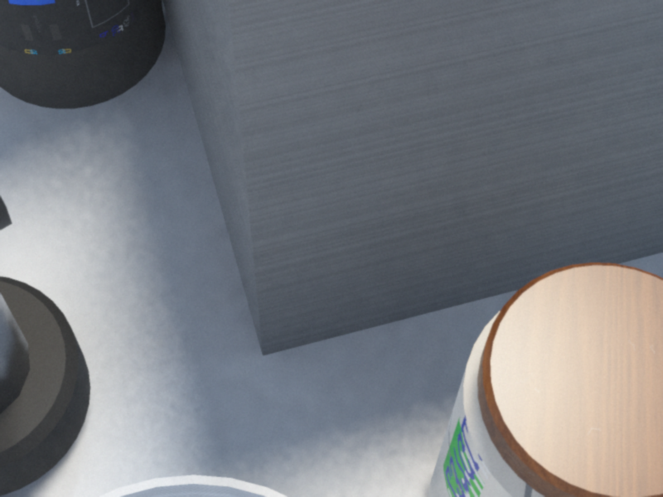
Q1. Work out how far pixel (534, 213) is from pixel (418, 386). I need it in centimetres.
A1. 8.8cm

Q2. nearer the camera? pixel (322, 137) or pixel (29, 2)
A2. pixel (322, 137)

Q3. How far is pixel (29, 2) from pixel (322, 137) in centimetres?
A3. 18.2cm

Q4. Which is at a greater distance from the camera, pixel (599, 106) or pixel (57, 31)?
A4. pixel (57, 31)

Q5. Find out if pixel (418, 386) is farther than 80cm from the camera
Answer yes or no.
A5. no

